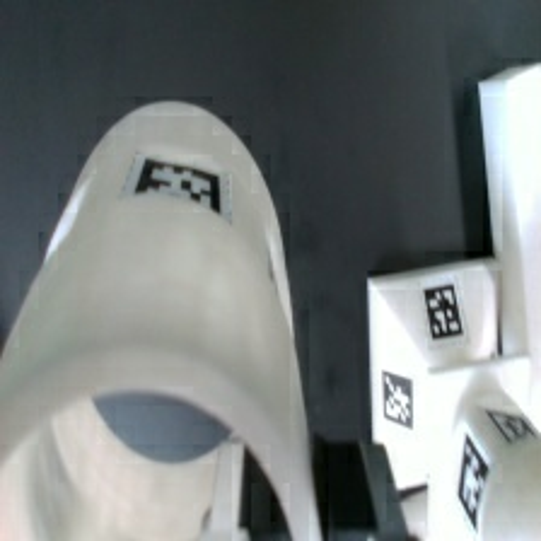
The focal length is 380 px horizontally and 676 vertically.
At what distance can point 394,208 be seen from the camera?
0.854ft

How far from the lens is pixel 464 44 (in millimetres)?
249

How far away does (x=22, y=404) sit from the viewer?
0.255ft

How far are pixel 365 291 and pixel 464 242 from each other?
0.07 metres

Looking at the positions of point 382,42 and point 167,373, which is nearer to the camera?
point 167,373

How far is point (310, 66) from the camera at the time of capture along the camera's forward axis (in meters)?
0.25

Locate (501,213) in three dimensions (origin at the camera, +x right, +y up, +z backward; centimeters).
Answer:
(14.8, 1.9, -24.9)

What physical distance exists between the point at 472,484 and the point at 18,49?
0.978 ft

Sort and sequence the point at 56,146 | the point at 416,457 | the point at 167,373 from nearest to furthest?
1. the point at 167,373
2. the point at 56,146
3. the point at 416,457

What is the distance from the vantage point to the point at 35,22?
0.24 meters

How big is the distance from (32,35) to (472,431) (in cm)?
28.7

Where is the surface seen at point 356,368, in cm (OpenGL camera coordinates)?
(5.9, -4.1, -27.4)

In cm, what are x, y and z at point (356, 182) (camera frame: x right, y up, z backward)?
(5.5, 3.2, -25.7)

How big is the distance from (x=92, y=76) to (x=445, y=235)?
0.24m

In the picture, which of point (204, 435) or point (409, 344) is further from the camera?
point (204, 435)

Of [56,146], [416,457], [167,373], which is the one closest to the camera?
[167,373]

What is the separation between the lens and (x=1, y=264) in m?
0.25

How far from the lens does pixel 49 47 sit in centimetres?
23.9

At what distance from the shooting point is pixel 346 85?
249mm

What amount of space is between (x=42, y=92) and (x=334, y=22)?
18.7 cm

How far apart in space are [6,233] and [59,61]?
0.07 meters

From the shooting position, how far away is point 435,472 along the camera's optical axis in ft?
0.74

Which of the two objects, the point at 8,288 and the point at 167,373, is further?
the point at 8,288
